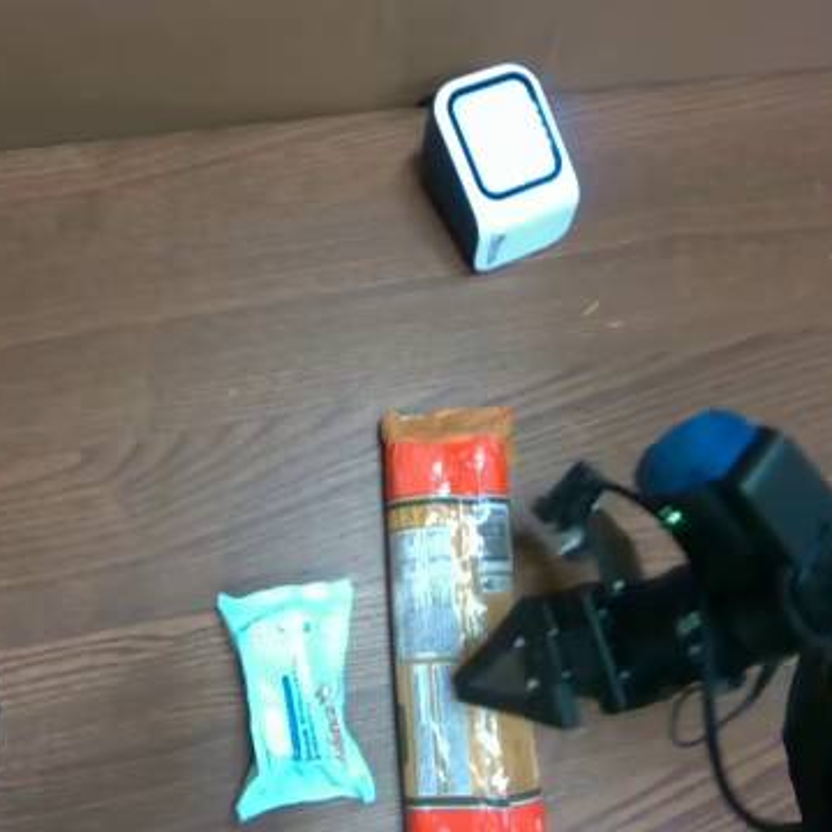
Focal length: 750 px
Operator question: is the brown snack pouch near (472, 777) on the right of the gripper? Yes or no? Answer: Yes.
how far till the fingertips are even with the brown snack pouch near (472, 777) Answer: 22.8 centimetres.
